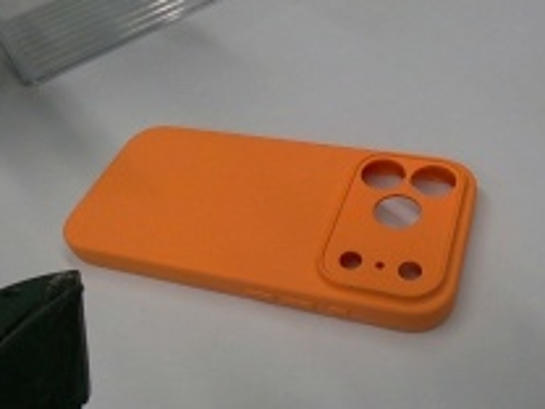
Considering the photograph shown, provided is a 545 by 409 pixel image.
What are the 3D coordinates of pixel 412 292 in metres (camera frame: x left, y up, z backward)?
(-0.045, -0.028, -0.177)

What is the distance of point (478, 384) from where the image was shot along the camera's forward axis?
0.543 ft

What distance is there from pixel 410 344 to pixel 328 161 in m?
0.084

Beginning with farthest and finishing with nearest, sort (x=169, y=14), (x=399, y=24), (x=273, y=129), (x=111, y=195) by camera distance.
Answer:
1. (x=169, y=14)
2. (x=399, y=24)
3. (x=273, y=129)
4. (x=111, y=195)

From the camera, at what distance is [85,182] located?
0.879 ft

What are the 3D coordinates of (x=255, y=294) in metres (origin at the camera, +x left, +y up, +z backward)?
(0.006, -0.032, -0.198)

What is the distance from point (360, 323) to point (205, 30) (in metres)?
0.226

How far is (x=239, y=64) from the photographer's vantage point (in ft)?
1.041

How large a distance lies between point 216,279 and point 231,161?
2.38 inches

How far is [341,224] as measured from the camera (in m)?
0.204

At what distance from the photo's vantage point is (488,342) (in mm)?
175

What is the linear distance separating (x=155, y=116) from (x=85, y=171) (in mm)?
46

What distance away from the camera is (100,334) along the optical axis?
0.671ft

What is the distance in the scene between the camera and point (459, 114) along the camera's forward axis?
0.843 feet

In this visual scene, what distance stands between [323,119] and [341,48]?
0.062 metres

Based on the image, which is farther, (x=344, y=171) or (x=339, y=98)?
(x=339, y=98)

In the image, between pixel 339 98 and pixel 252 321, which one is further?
pixel 339 98

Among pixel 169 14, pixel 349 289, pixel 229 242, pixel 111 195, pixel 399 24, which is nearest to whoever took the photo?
pixel 349 289

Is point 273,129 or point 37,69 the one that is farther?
point 37,69

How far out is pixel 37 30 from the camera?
0.364 metres

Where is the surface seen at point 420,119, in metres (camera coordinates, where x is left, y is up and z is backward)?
(-0.068, 0.039, -0.259)

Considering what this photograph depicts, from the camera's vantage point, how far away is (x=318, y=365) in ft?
0.591
